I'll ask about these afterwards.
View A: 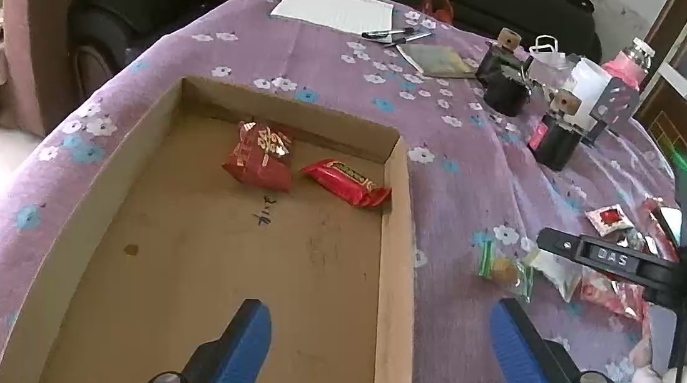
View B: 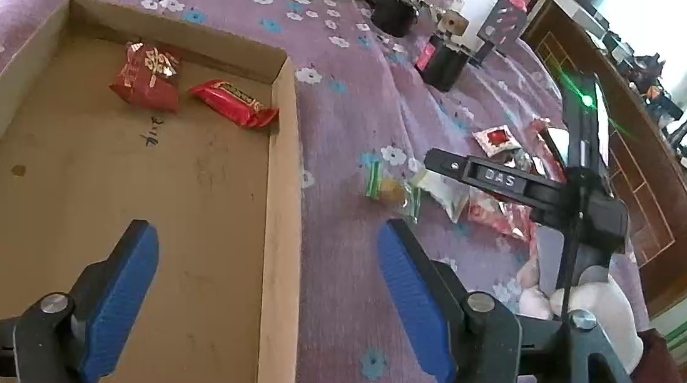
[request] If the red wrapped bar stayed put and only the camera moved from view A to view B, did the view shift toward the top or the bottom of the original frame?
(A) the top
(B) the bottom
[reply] (B) the bottom
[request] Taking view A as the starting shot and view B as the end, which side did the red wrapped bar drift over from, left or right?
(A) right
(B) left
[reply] (A) right
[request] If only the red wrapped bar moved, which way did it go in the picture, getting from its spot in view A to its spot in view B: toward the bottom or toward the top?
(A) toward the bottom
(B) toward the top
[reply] (B) toward the top
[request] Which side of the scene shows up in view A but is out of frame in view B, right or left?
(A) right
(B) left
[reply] (B) left
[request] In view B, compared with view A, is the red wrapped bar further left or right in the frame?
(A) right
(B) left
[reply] (B) left
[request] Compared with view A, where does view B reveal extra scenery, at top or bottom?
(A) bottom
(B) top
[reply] (A) bottom
